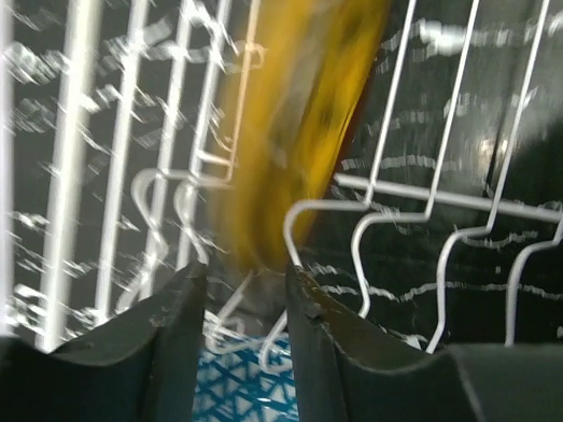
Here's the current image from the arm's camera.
> Relative to the TCP, is the yellow plate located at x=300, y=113 off to the right? Reply YES or NO.
YES
> How far forward until the jaws are level with the yellow plate (centimeters)? Leave out the unit.
13.9
